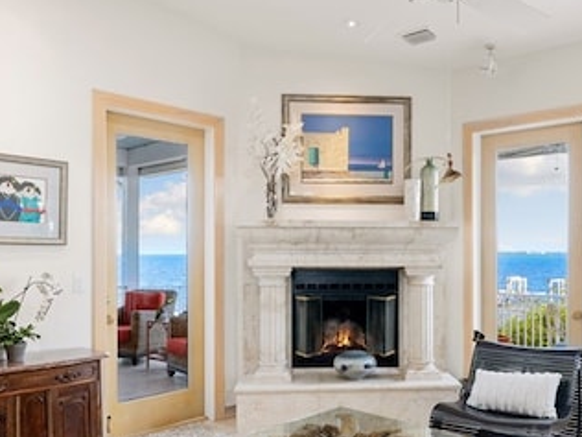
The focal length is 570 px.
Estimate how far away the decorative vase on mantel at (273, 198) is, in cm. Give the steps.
Edges: (272, 177), (271, 220)
Real size ≈ 33.6 cm
Size in pixels = √((272 - 271)² + (220 - 177)²) = 43 px
Depth = focal length × real size / size in pixels = 570 × 33.6 / 43 = 445.4 cm
